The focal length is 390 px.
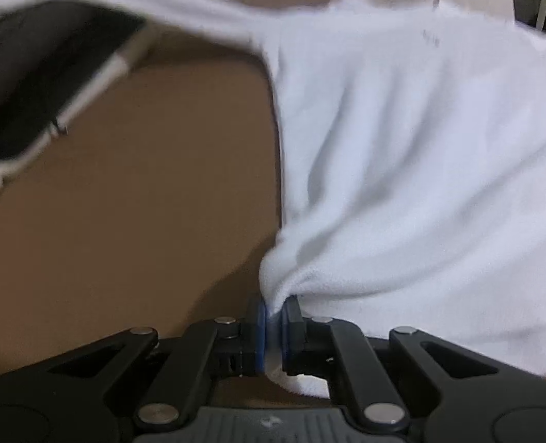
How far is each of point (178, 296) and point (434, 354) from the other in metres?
0.19

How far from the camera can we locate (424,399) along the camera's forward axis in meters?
0.07

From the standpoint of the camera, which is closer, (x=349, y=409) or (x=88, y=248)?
(x=349, y=409)

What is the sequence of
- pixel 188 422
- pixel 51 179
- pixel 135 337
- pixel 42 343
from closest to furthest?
pixel 188 422
pixel 135 337
pixel 42 343
pixel 51 179

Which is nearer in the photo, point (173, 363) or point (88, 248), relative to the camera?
point (173, 363)

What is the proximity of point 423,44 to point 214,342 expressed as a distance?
50.7cm

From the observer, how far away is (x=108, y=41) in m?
0.42

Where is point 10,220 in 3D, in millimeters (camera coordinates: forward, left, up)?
(303, 245, 0)

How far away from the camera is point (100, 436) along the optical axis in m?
0.05

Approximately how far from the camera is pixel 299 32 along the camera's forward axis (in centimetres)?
47.9

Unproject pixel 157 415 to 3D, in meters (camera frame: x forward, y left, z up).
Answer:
(0.060, 0.020, -0.034)

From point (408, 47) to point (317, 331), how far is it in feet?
1.53

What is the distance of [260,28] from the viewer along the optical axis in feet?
1.50

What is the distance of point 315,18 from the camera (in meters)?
0.52

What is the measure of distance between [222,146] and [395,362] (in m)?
0.29

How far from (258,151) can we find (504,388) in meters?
0.30

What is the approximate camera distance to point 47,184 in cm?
33.3

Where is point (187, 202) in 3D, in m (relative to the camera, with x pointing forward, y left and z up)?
(0.303, 0.068, 0.015)

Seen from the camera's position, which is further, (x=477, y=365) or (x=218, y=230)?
(x=218, y=230)

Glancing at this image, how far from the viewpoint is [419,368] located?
0.07 metres

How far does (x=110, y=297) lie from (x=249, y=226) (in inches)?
4.40

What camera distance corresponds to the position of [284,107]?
0.38 meters

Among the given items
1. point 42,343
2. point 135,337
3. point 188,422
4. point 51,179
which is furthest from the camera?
point 51,179
